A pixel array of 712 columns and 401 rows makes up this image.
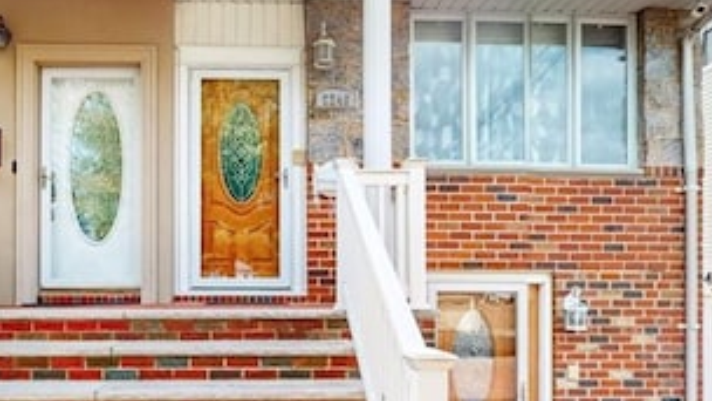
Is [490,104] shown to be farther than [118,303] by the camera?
Yes

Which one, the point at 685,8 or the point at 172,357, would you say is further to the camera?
the point at 685,8

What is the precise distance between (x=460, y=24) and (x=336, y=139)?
1583 mm

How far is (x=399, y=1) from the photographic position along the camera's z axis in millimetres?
5884

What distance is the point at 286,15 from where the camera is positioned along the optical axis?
5.69 meters

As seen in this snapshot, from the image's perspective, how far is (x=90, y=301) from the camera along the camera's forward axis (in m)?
5.17

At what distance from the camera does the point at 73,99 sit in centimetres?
546

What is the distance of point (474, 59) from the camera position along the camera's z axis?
6133mm

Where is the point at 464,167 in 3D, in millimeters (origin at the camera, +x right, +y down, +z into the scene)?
(882, -248, 5850)

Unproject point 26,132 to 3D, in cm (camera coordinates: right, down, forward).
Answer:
(-267, -55, 522)

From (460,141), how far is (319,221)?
147 centimetres

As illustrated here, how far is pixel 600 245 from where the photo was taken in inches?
233

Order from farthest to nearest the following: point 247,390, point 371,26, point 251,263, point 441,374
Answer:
point 251,263, point 371,26, point 247,390, point 441,374

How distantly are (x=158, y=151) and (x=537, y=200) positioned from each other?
3187 mm

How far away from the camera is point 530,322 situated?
5.79 meters

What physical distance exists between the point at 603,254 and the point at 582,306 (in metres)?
0.48

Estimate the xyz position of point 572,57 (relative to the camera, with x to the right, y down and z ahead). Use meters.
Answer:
(1.82, -1.19, 6.24)

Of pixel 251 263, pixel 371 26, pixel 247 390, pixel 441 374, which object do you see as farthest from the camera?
pixel 251 263

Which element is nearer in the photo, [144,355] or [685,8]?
[144,355]

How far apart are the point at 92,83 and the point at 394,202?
2869 mm

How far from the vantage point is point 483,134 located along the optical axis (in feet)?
19.8

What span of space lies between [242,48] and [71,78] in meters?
1.45

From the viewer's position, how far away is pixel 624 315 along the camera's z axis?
5879 millimetres
